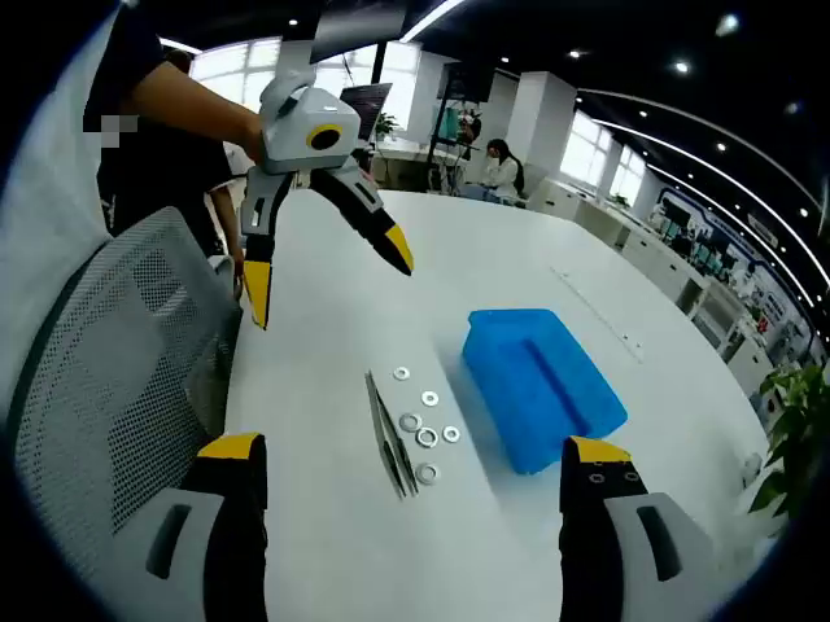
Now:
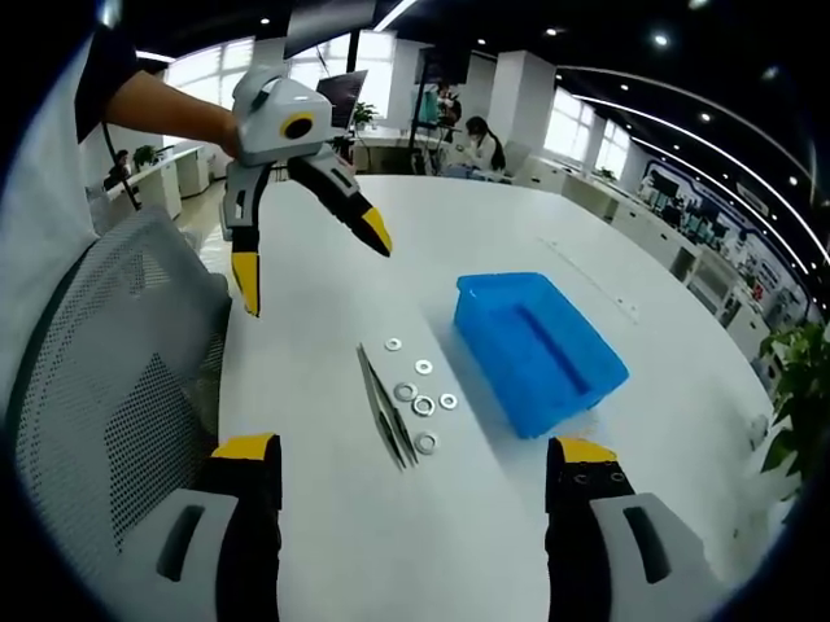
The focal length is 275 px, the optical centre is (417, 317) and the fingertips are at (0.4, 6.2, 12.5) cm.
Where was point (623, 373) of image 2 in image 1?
[622, 416]
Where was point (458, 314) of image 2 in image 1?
[467, 347]
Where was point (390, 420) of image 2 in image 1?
[394, 450]
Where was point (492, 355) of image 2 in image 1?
[497, 391]
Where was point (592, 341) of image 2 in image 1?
[595, 382]
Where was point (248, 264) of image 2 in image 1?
[260, 275]
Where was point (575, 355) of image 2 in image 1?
[577, 395]
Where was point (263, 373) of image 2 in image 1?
[270, 391]
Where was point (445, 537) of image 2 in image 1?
[440, 564]
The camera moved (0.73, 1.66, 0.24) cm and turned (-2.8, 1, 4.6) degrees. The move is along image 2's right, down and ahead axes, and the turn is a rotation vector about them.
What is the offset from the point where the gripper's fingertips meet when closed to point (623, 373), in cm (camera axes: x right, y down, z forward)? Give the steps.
Match in image 1: (622, 416)
Lens distortion: too large to triangulate
Depth: about 20.3 cm
Right of the camera: about 19.6 cm
Down from the camera: about 5.4 cm
From the fingertips = (right, down, depth) - fingertips = (19.6, 5.4, 20.3) - (0.4, 6.2, 12.5) = (19.2, -0.8, 7.8) cm
If I closed now, would that point be between the fingertips? no
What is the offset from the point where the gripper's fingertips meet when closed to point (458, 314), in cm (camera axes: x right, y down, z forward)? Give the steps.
Match in image 1: (467, 347)
Lens distortion: small
With the camera's turn undone = (467, 347) rotated by (2.8, -1, -4.6) degrees = (464, 330)
Shift in y = 330 - 314 = 16 px
Pixels from centre = 330 - 317 = 13 px
Depth = (focal length * move down - pixels from centre * move ahead) / shift = (275 * 1.66 - 13 * 0.24) / 16 = (456.5 - 3.12) / 16 = 453.38 / 16 = 28.3 cm
Right of the camera = (x - centre x) * depth / focal length = (458 - 417) * 28.3 / 275 = 4.2 cm
Down from the camera = (y - centre y) * depth / focal length = (314 - 317) * 28.3 / 275 = -0.3 cm
From the fingertips = (right, down, depth) - fingertips = (4.2, -0.3, 28.3) - (0.4, 6.2, 12.5) = (3.8, -6.5, 15.8) cm
If I closed now, would that point be between the fingertips? no
